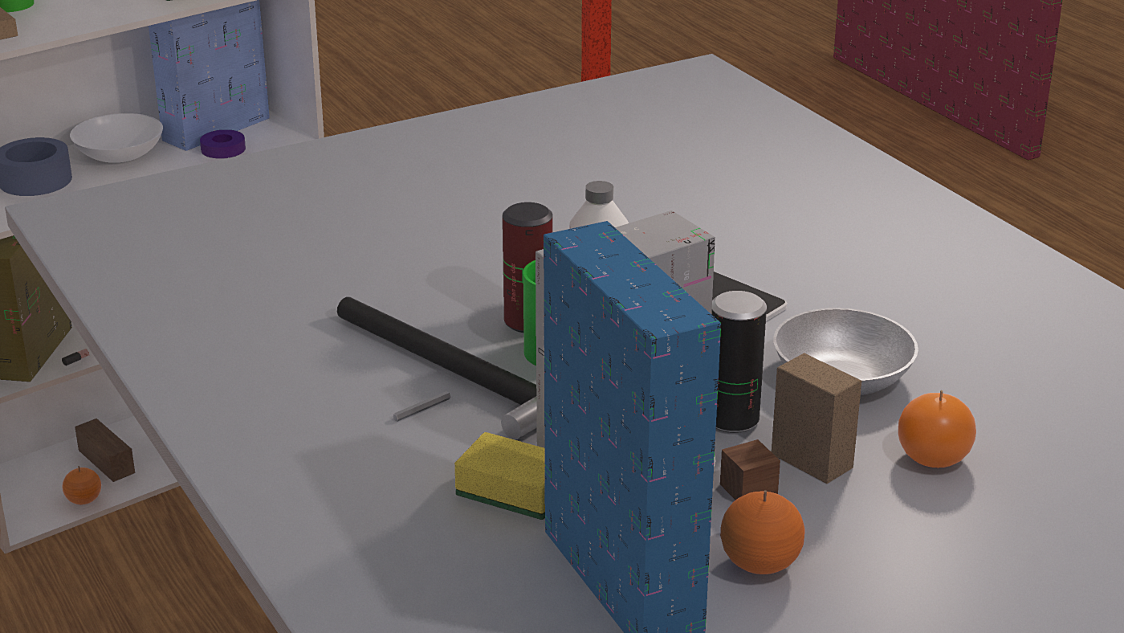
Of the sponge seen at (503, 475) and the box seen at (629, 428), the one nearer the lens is the box.
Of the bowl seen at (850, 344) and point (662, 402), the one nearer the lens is point (662, 402).
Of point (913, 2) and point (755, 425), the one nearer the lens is point (755, 425).
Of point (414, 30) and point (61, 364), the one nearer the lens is point (61, 364).
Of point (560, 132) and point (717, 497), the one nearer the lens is point (717, 497).
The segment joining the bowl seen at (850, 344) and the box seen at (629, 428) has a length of 0.55 metres.
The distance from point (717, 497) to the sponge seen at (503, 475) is 0.20 metres.
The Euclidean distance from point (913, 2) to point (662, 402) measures 3.16 metres.
